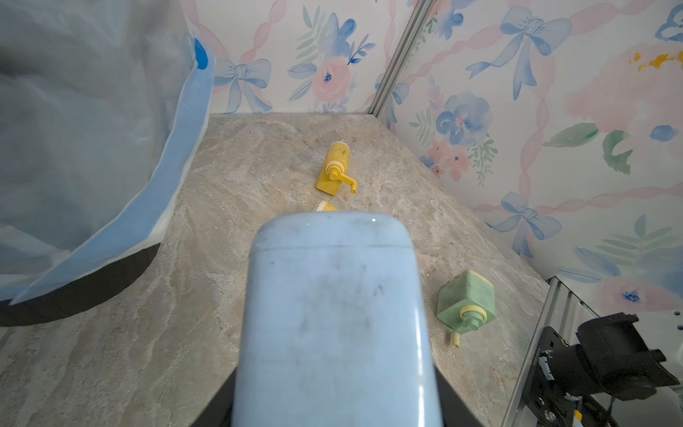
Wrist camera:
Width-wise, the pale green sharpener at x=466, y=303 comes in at 9.5 cm.
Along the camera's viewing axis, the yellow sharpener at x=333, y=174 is 43.8 cm out.
